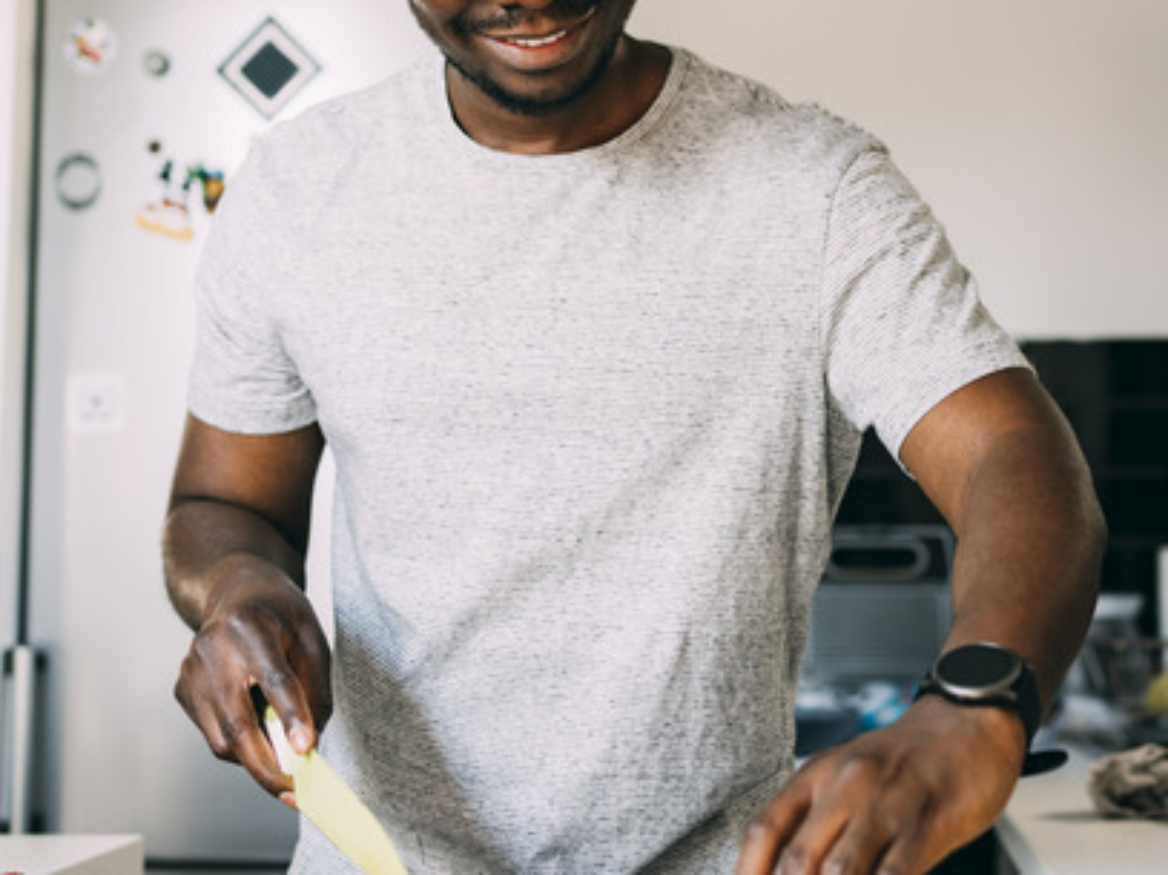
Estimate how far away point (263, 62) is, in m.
2.869
